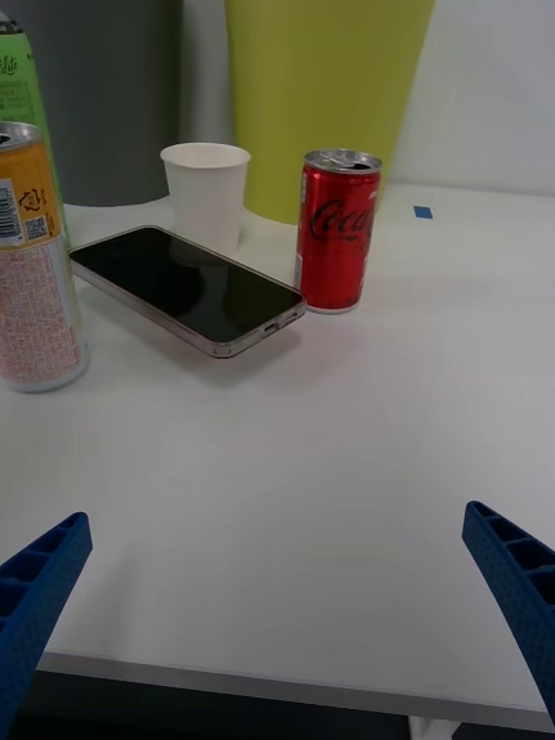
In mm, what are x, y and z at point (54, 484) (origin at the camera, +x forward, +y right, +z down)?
(236, -105, 54)

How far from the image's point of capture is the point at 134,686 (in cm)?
18.3

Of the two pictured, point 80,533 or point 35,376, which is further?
point 35,376

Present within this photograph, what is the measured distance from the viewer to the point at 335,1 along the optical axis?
38.9cm

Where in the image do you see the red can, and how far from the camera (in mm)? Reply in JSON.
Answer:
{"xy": [339, 231], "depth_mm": 336}

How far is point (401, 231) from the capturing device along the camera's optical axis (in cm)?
52.0

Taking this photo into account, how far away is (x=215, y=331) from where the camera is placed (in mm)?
281

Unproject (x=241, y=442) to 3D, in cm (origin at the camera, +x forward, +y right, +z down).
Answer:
(26.6, -1.9, 3.8)

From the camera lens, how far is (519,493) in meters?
0.249

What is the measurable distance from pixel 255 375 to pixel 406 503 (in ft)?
0.397

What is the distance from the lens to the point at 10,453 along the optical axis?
0.250m

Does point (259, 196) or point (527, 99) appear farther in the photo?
point (527, 99)

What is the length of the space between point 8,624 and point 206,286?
0.248 meters

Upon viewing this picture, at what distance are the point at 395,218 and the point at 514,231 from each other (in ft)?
0.414

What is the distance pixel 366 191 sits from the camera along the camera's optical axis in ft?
1.060

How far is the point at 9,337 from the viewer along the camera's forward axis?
260 millimetres

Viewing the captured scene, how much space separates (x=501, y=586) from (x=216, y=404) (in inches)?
7.66
